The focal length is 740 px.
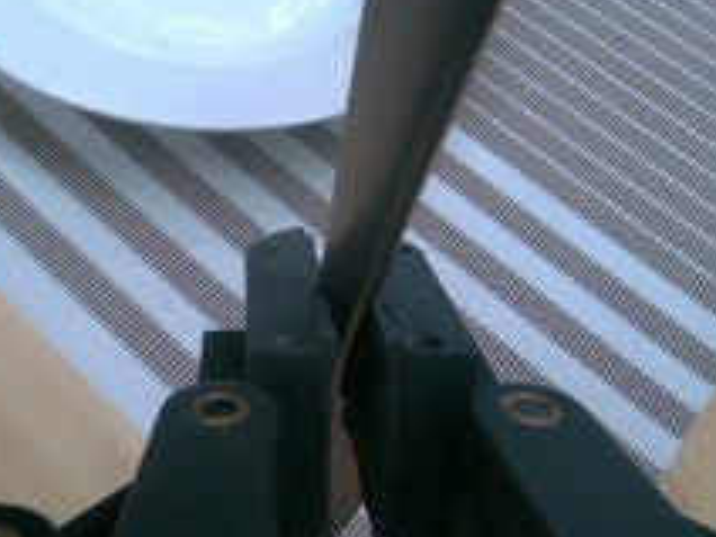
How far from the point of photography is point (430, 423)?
0.262 ft

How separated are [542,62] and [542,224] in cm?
7.1

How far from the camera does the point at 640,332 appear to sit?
0.243m

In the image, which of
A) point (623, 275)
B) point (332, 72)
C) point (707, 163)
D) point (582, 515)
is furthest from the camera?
point (707, 163)

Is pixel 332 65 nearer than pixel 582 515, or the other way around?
pixel 582 515

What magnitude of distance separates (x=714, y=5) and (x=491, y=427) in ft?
1.003

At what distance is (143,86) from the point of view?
0.681ft

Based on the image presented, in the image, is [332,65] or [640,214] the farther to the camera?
[640,214]

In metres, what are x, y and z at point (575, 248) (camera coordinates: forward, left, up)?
(0.252, -0.070, 0.007)

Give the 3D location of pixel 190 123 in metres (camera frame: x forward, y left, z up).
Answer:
(0.199, 0.047, 0.040)

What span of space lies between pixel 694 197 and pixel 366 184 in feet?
0.756

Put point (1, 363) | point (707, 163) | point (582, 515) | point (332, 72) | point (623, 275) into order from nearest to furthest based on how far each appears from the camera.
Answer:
1. point (582, 515)
2. point (1, 363)
3. point (332, 72)
4. point (623, 275)
5. point (707, 163)

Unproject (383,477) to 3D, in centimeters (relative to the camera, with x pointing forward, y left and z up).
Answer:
(8.1, -0.2, -2.3)

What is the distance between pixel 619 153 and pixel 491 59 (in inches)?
2.27

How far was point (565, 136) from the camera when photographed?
27.2 cm

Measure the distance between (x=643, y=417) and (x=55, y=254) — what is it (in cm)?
18.2

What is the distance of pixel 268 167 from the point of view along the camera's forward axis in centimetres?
24.1

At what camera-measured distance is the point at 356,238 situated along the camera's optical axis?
0.259 feet

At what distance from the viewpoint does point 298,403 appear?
78 mm

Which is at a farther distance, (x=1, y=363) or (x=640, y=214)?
(x=640, y=214)

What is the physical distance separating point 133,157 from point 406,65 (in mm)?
191

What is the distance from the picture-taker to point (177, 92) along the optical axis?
0.683 ft

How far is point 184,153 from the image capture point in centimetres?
23.8
